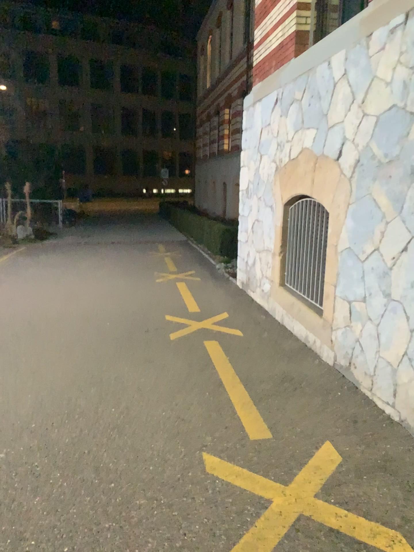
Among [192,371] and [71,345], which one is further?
[71,345]

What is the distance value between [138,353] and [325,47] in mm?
3262

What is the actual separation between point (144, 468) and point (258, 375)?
1.58 metres

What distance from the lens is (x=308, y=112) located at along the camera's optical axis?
440 centimetres

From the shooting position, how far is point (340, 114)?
12.2ft

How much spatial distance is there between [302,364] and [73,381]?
2004mm

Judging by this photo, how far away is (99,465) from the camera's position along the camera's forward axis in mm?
2631

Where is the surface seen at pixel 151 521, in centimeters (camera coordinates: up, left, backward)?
(-120, 26, -219)

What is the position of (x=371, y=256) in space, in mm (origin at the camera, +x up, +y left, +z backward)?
(97, -1196, -3342)

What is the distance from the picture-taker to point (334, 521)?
6.29 feet

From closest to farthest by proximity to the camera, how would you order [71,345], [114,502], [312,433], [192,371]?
[114,502] → [312,433] → [192,371] → [71,345]

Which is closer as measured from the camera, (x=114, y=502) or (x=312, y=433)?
(x=114, y=502)

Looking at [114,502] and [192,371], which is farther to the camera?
[192,371]

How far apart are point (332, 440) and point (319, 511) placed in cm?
100

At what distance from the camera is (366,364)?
135 inches

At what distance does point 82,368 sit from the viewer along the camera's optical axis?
4.10 meters

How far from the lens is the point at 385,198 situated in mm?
3150

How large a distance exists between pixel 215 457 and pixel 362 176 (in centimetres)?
223

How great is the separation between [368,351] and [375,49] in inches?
83.0

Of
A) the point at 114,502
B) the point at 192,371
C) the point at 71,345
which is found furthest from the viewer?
the point at 71,345

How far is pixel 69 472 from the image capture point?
2.57 m

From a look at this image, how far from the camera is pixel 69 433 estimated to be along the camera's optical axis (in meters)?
3.00

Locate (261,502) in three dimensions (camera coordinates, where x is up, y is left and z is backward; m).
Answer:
(-1.14, -0.27, -2.26)
